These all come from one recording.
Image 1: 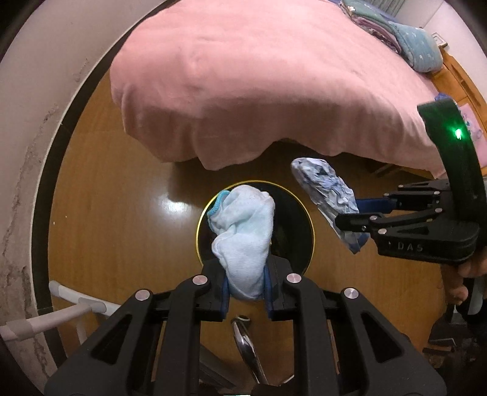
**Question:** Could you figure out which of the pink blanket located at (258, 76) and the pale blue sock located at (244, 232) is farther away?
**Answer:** The pink blanket is the farther one.

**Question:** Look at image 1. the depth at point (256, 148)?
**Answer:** Roughly 37.4cm.

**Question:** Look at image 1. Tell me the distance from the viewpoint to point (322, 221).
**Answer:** It's roughly 64.0cm from the lens.

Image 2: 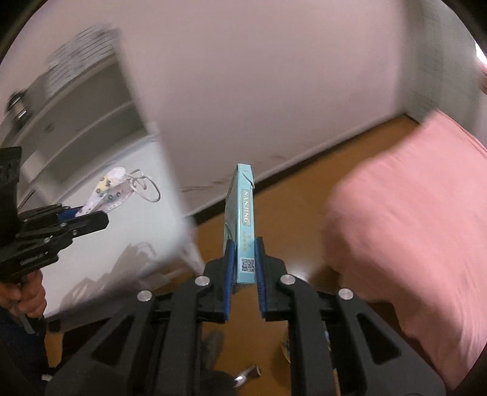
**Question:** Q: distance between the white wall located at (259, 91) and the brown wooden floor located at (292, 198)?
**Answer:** Just about 60.8cm.

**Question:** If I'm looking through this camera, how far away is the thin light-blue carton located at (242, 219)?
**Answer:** The camera is 13.2cm from the thin light-blue carton located at (242, 219).

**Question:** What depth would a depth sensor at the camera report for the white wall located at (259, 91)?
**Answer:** That's 74.6cm.

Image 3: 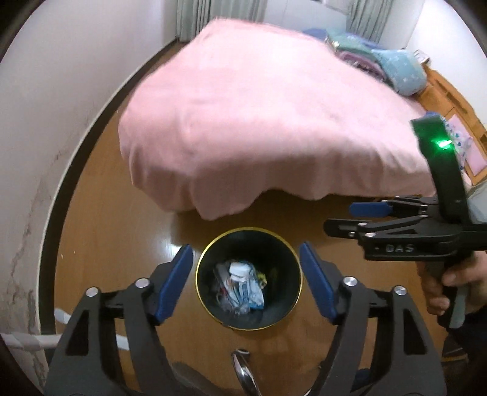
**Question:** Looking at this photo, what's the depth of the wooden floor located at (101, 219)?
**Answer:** Around 59.4cm.

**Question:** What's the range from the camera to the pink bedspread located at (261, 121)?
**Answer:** 35.4cm, roughly.

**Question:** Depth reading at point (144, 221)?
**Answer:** 63.0cm, roughly.

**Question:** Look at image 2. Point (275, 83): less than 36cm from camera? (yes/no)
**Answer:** no

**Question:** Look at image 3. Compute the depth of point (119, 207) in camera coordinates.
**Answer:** 63.6cm or so.

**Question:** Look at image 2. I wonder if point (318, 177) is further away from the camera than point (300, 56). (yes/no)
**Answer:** yes

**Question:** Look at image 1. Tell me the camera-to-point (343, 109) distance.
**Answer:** The camera is 28.9cm from point (343, 109).

